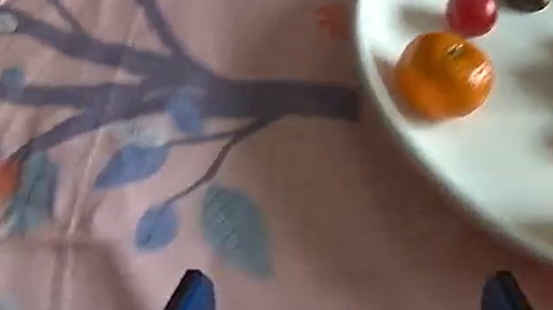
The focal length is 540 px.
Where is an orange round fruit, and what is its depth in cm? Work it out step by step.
Location: (440, 72)
Edge pixels: (402, 53), (483, 101)
Span in pixels = √((483 - 402)² + (101 - 53)²) = 94 px
True span ≈ 4.3 cm
Distance from the camera = focal length · true span / span in pixels = 540 · 4.3 / 94 = 24.7 cm
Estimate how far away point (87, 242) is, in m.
0.191
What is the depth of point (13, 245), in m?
0.183
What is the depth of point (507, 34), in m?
0.322
